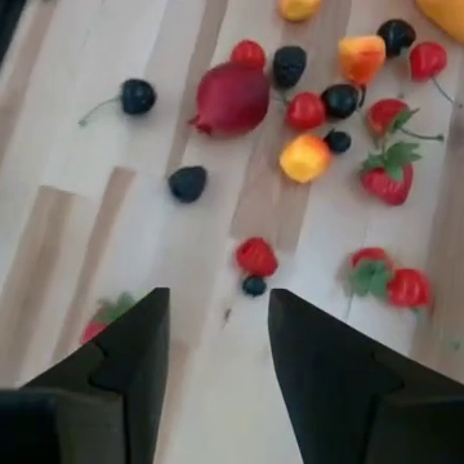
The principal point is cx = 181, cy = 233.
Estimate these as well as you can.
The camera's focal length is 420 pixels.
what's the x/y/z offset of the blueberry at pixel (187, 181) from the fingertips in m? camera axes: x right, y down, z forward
(-0.007, -0.052, 0.156)

